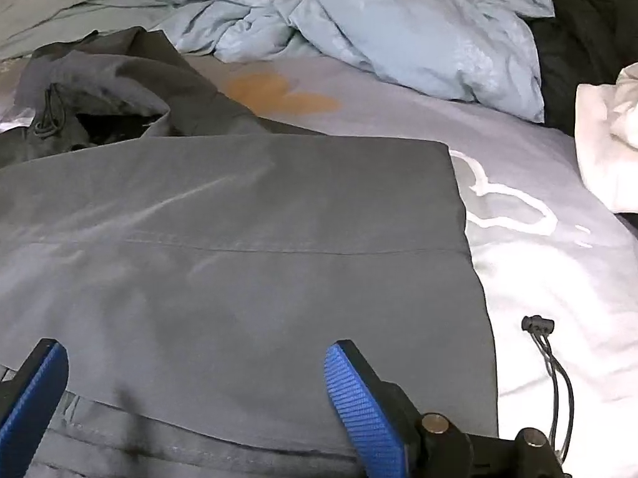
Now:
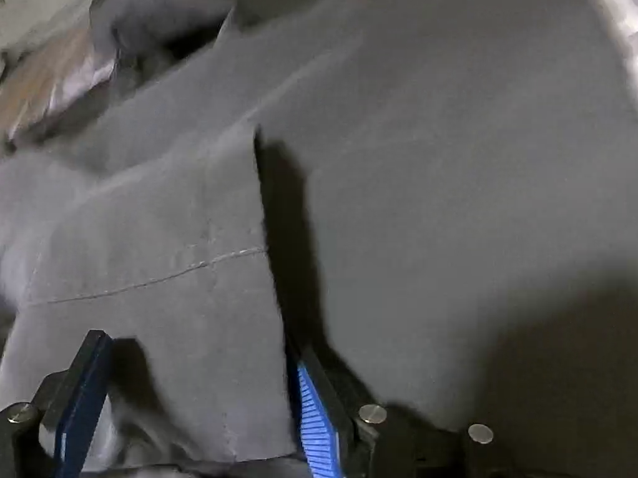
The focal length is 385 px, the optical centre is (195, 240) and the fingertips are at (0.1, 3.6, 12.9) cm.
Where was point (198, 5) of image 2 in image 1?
[135, 100]
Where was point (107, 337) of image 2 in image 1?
[58, 346]
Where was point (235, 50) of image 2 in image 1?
[158, 149]
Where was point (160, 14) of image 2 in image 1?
[97, 95]
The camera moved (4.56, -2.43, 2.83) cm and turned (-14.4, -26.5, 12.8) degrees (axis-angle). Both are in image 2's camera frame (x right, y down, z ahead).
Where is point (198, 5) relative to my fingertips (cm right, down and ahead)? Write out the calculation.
In image 1: (135, 100)
Lens distortion: too large to triangulate
Depth ≈ 22.0 cm
Right of the camera ≈ 0.2 cm
Down from the camera ≈ -15.5 cm
Offset = (right, down, depth) − fingertips = (0.2, -15.5, 22.0) − (0.1, 3.6, 12.9) = (0.1, -19.1, 9.1) cm
If I closed now, would that point be between the fingertips? no
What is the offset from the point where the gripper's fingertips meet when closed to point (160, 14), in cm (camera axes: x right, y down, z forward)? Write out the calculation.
In image 1: (97, 95)
Lens distortion: too large to triangulate
Depth ≈ 24.7 cm
Right of the camera ≈ -2.6 cm
Down from the camera ≈ -16.6 cm
Offset = (right, down, depth) − fingertips = (-2.6, -16.6, 24.7) − (0.1, 3.6, 12.9) = (-2.7, -20.2, 11.8) cm
If I closed now, would that point be between the fingertips? no
